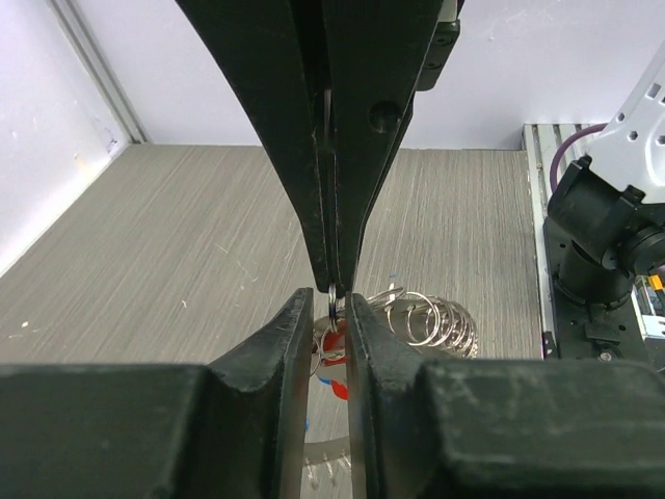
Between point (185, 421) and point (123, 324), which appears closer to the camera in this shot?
point (185, 421)

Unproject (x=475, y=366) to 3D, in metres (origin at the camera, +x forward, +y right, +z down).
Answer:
(0.035, 0.012, 0.010)

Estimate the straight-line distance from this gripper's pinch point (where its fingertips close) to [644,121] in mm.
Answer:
270

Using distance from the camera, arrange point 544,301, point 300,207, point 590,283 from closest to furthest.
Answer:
point 300,207
point 590,283
point 544,301

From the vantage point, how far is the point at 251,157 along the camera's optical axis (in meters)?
0.687

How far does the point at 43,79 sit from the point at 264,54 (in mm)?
757

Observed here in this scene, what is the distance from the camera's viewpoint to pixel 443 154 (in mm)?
612

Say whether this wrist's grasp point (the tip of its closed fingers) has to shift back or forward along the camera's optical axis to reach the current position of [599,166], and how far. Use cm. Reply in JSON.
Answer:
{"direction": "forward", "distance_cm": 16.4}

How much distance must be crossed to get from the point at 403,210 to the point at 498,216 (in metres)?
0.118

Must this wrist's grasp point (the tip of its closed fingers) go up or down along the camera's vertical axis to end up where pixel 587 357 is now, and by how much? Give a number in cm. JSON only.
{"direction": "down", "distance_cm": 7.8}

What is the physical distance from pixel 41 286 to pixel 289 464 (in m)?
0.619

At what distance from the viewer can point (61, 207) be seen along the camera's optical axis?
67.3 centimetres

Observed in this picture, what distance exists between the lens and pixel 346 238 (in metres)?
0.133

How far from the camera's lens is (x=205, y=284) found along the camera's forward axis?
507mm

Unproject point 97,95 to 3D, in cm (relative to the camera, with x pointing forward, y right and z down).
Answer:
(74.4, -43.5, -28.8)

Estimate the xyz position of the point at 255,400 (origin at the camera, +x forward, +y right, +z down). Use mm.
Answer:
(45, -9, 17)

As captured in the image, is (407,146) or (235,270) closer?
(235,270)

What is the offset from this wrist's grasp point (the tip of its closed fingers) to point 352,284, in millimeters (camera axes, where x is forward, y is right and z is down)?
(1, 10, -5)

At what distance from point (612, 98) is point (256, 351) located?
0.686 m

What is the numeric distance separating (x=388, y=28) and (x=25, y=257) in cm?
70.4

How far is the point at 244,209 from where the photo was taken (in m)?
0.595

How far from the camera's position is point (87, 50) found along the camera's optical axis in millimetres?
697

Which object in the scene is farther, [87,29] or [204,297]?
[87,29]

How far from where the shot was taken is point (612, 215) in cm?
30.4

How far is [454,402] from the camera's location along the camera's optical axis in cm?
3.3

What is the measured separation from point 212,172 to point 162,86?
207mm

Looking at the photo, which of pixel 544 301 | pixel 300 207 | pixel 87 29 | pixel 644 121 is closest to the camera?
pixel 300 207
